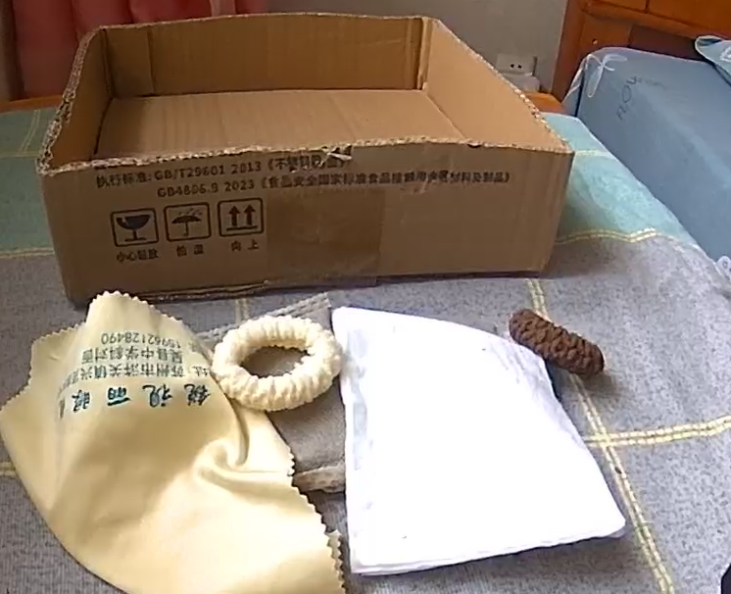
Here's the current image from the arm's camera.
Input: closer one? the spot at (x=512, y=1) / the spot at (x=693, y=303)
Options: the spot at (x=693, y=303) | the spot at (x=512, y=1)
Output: the spot at (x=693, y=303)
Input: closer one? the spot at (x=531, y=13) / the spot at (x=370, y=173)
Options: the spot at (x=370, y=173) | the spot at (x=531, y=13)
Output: the spot at (x=370, y=173)
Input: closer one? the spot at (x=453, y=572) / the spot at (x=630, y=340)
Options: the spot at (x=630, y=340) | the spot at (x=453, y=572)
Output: the spot at (x=453, y=572)
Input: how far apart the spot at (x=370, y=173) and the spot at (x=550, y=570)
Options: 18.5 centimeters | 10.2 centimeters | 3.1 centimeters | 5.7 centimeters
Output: 18.5 centimeters
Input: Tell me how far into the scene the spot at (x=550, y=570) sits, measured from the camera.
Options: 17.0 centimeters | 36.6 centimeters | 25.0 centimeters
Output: 25.0 centimeters
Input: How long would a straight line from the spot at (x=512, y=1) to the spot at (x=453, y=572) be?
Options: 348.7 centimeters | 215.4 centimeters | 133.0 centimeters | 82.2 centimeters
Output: 133.0 centimeters
